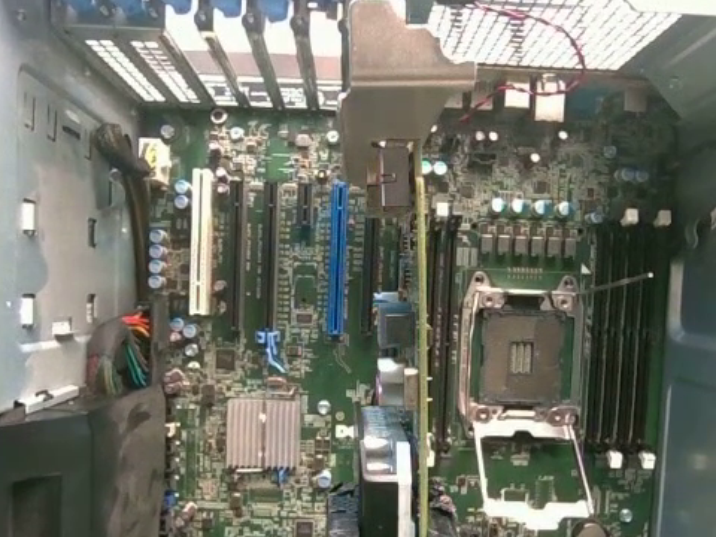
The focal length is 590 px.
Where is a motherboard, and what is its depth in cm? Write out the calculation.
Position in the image: (290, 287)
Opposite edges: (169, 347), (661, 328)
Size in the image = √((661 - 169)² + (347 - 328)²) = 492 px
Physical size ≈ 30.6 cm
Depth = focal length × physical size / size in the image = 590 × 30.6 / 492 = 36.7 cm
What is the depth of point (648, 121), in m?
0.360
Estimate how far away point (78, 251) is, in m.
0.285
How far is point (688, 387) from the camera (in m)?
0.344
